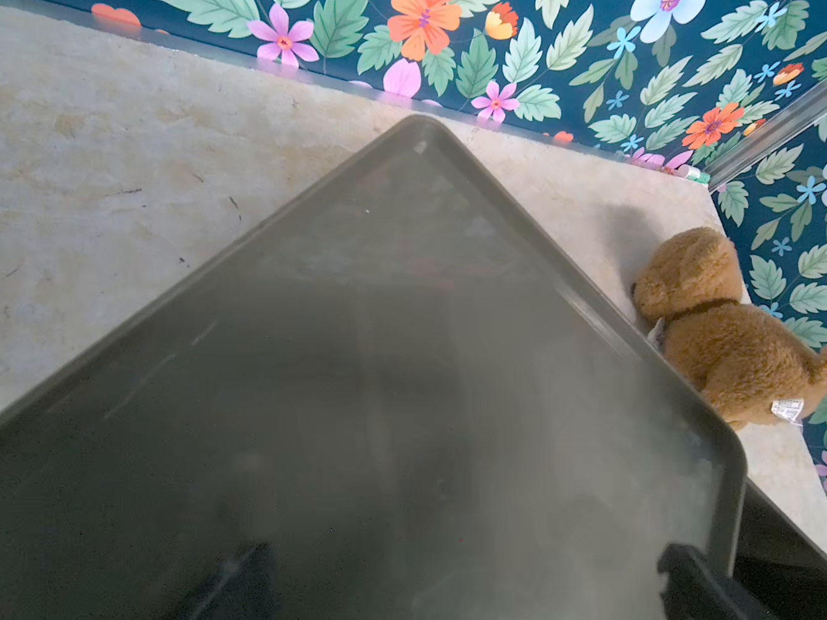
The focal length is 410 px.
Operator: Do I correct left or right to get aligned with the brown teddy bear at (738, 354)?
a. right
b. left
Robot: a
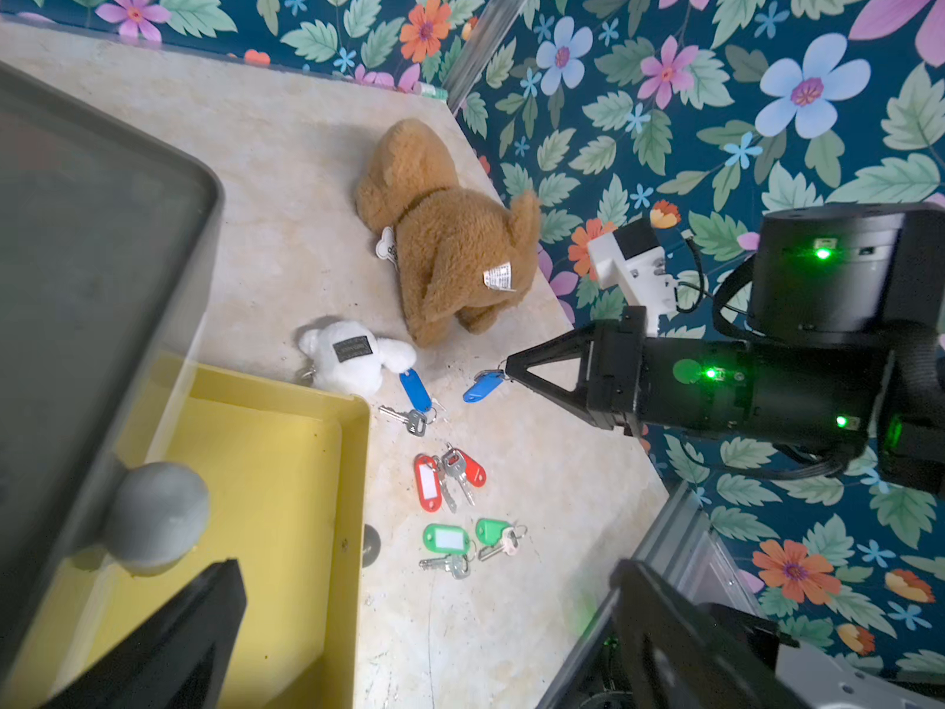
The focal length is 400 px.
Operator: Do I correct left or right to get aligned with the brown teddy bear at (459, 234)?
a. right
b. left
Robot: a
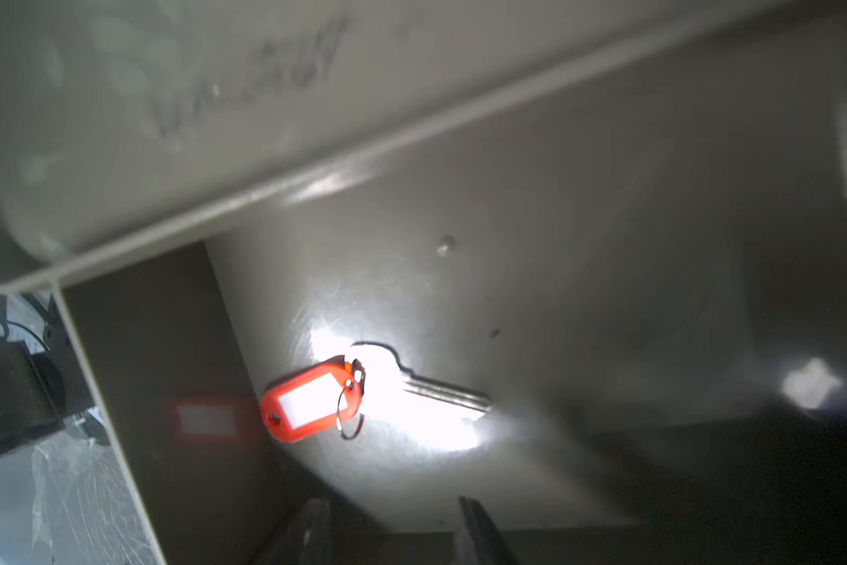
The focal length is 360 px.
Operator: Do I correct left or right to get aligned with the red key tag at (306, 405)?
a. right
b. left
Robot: b
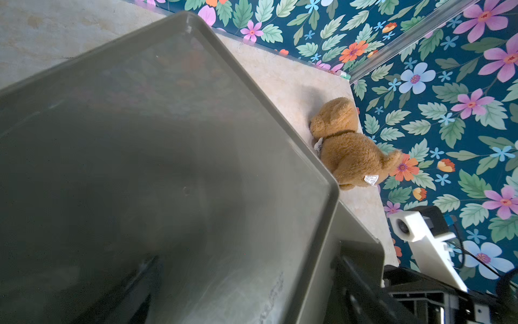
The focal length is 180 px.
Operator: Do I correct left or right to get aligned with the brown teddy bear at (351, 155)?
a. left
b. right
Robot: b
